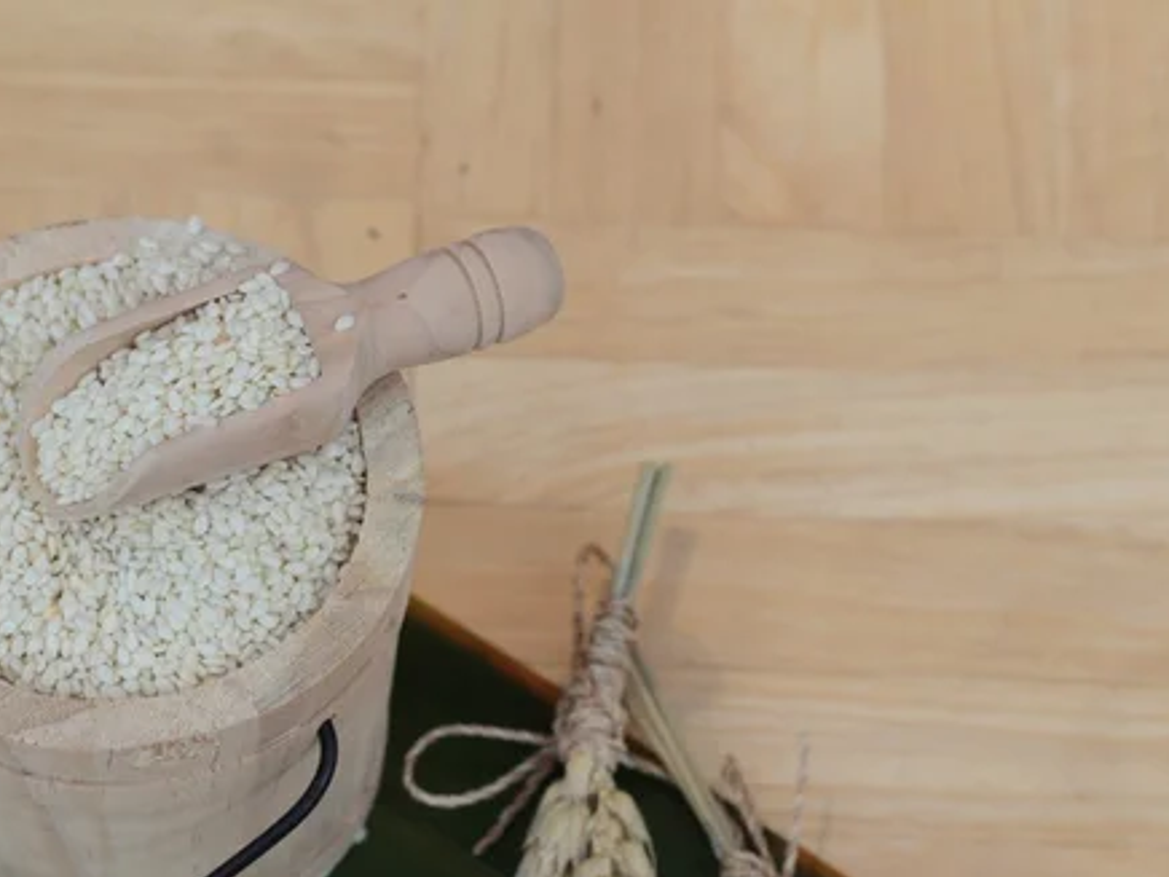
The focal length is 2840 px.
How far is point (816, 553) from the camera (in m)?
0.704
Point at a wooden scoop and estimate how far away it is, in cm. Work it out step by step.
Position in the image: (339, 336)
Opposite edges: (22, 465), (559, 266)
Apparent size = sqrt((559 - 22)^2 + (465 - 266)^2) = 573 px
Actual size ≈ 11.4 cm
Distance = focal length * actual size / apparent size = 2840 * 11.4 / 573 = 56.5 cm
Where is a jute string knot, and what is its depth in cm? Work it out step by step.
Position in the image: (569, 720)
Opposite edges: (475, 851), (636, 615)
Apparent size = sqrt((636 - 475)^2 + (851 - 615)^2) = 286 px
Actual size ≈ 6.5 cm
Distance = focal length * actual size / apparent size = 2840 * 6.5 / 286 = 64.5 cm
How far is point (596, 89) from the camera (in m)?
0.762
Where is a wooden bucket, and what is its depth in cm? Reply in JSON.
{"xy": [130, 757], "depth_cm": 54.8}
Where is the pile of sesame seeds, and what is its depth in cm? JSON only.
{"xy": [127, 561], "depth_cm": 56.9}
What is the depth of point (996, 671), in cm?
69.6
